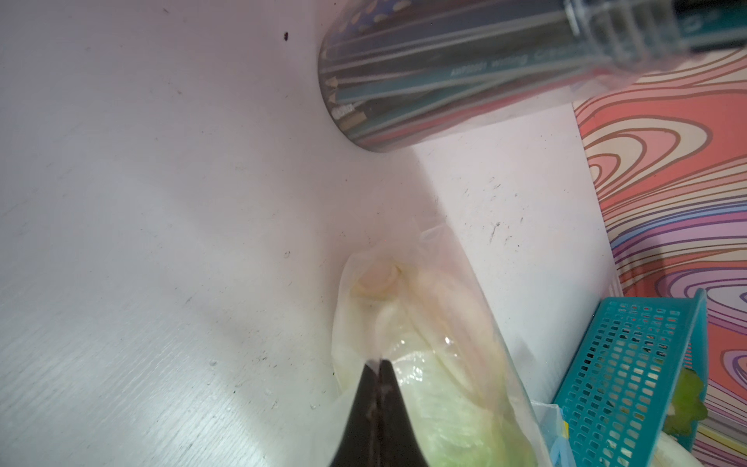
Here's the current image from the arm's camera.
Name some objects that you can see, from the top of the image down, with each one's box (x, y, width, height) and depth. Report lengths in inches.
- clear plastic pencil container: [318, 0, 429, 152], 4.7 in
- pencil: [324, 70, 99, 19], 5.9 in
- pencil: [330, 92, 98, 28], 5.7 in
- teal plastic basket: [555, 289, 153, 178], 12.9 in

